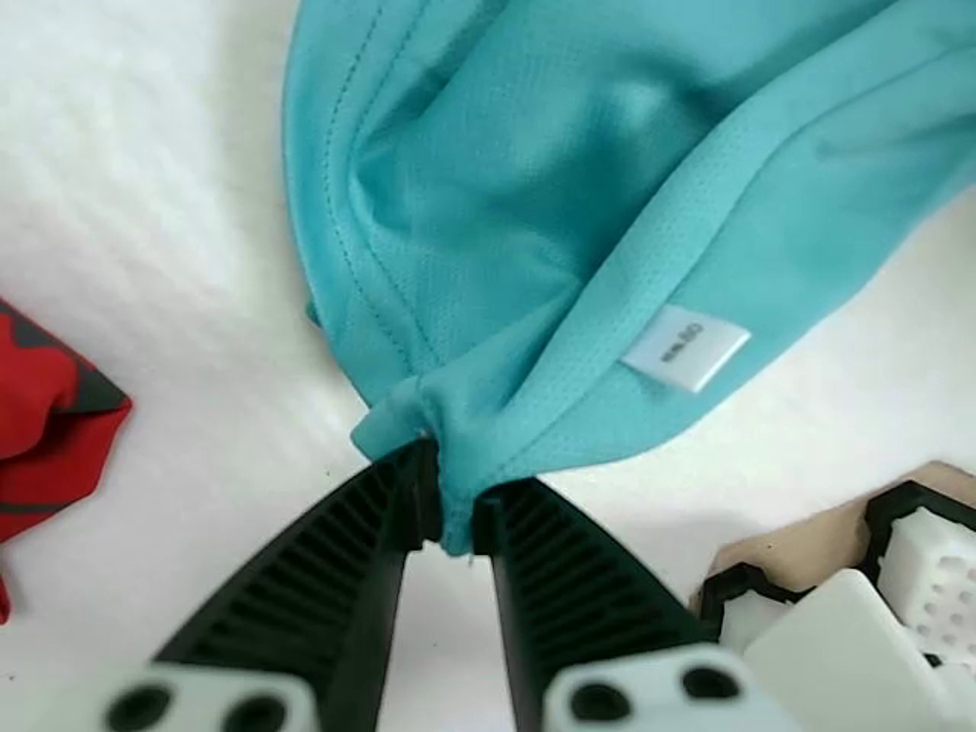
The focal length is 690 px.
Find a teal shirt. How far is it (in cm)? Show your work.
Position in the image: (520, 174)
Endpoints: (307, 276), (870, 276)
Size in the image = 870 − 307 = 563 px
Real size ≈ 12.7 cm
Depth = focal length × real size ÷ size in the image = 690 × 12.7 ÷ 563 = 15.6 cm
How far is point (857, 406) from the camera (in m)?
0.188
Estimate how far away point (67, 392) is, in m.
0.145
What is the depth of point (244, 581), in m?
0.092
